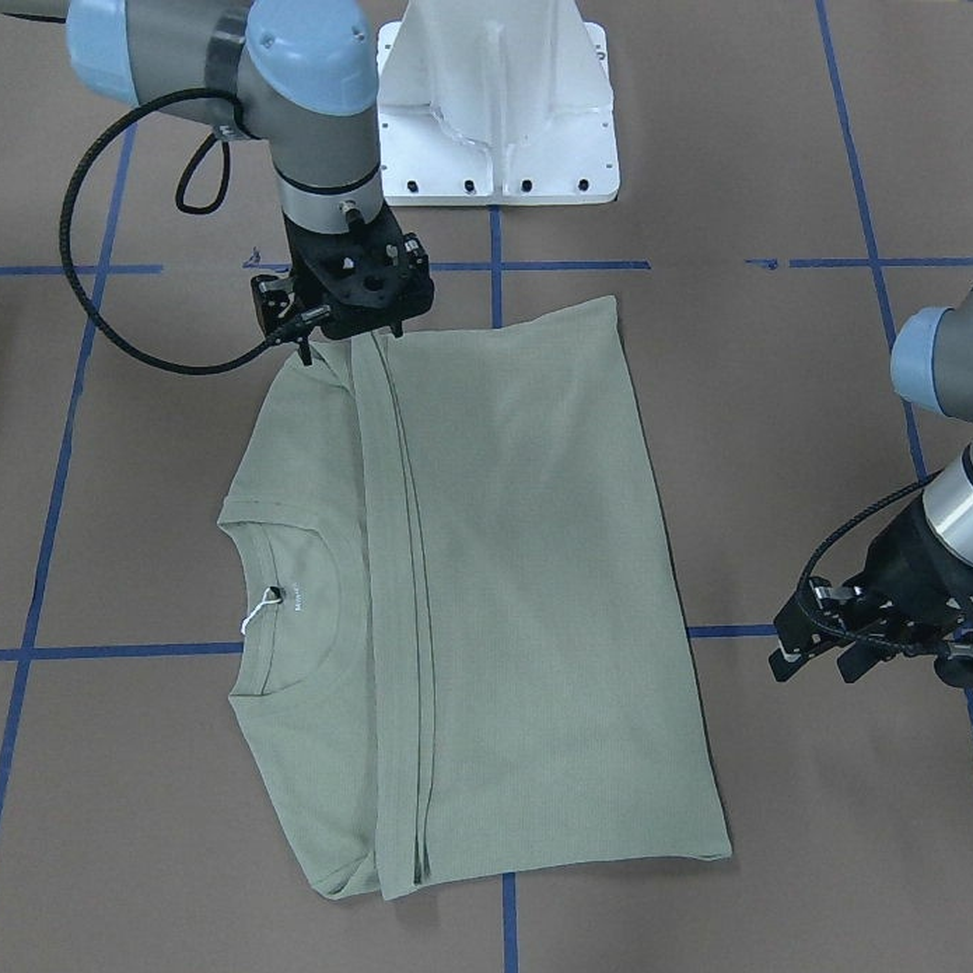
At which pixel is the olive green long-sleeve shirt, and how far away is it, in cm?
(464, 637), 82.5 cm
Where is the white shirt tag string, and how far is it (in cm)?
(265, 599), 83.5 cm
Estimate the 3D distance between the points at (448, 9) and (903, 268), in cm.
52.6
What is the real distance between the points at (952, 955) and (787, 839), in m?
0.145
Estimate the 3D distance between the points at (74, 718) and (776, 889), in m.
0.580
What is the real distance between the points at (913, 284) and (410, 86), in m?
0.573
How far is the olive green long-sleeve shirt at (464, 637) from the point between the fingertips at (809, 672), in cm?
28.7
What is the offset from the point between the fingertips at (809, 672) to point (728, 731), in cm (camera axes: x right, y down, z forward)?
-5.2, 6.0, 6.5
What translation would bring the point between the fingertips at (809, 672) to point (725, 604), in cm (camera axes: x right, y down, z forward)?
-4.6, -4.2, 11.1
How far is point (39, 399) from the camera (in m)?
0.916
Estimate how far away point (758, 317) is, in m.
0.984
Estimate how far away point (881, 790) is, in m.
0.796
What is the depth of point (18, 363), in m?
0.925
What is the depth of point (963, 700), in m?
0.832
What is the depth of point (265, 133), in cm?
62.8
